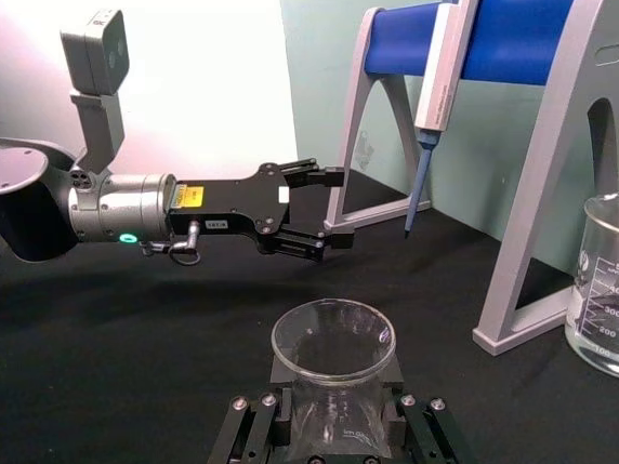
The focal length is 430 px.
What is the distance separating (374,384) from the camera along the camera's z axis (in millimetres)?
142

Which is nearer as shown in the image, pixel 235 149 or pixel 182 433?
pixel 182 433

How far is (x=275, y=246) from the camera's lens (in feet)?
1.112

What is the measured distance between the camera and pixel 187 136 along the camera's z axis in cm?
102.0

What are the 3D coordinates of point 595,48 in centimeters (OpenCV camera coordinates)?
(18.4, -11.9, 26.9)

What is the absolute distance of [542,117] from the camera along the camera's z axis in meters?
0.294

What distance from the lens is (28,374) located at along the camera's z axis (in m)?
0.369

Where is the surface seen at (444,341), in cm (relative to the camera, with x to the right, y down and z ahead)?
(11.6, 9.4, 36.4)

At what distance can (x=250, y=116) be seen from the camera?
1.047 meters

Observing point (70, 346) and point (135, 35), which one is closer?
point (70, 346)

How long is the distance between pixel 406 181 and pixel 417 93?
0.491 feet

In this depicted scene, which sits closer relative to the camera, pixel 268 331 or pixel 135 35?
pixel 268 331

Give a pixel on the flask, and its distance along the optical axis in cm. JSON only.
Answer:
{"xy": [333, 400], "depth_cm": 14.0}

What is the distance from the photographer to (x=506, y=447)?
0.877 feet

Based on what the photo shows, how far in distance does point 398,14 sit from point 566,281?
1.082 feet

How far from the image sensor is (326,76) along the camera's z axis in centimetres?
85.4

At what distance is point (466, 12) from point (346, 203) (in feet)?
1.224

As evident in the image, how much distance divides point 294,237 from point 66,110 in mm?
822
